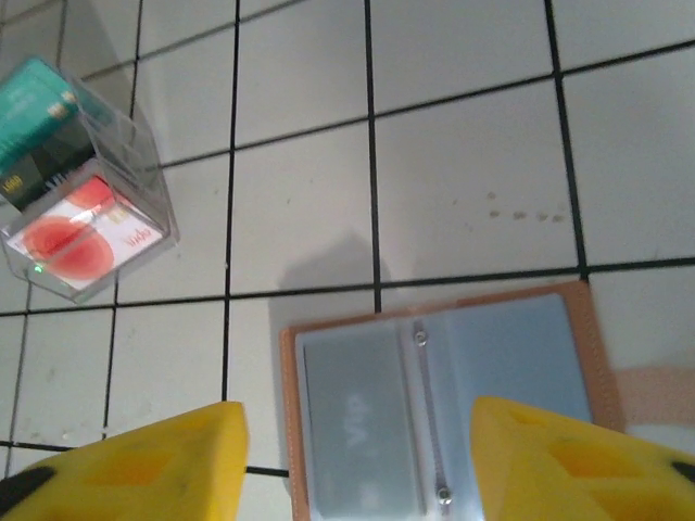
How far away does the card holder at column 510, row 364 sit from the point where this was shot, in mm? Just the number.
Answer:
197
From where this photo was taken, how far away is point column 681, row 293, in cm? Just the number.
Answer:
17.9
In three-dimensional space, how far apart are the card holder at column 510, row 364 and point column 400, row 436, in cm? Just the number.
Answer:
6.4
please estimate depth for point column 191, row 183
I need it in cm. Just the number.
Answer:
29.8
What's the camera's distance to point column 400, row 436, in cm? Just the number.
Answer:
20.8
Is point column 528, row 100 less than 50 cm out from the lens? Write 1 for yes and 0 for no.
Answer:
1
